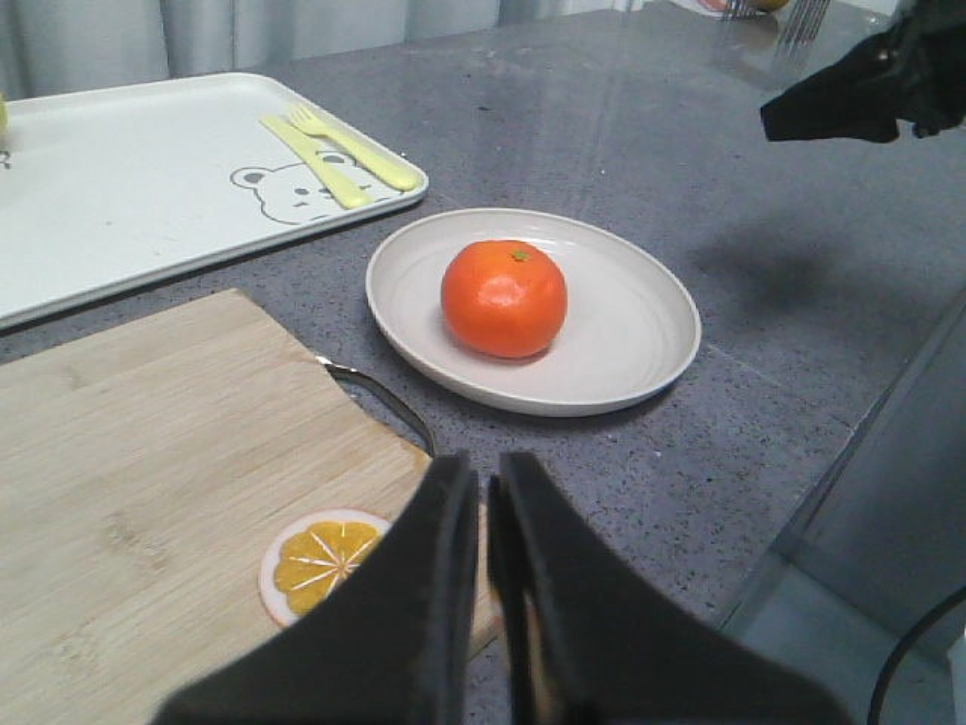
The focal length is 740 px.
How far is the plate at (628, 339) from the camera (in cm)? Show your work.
True size ≈ 19.5 cm
Edges: (365, 279), (698, 346)
Apparent size = √((698 − 365)² + (346 − 279)²) = 340 px
Distance from the camera = focal length × true size / apparent size = 740 × 19.5 / 340 = 42.4 cm
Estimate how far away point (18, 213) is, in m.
0.470
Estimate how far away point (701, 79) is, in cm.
92.7
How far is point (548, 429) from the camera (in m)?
0.389
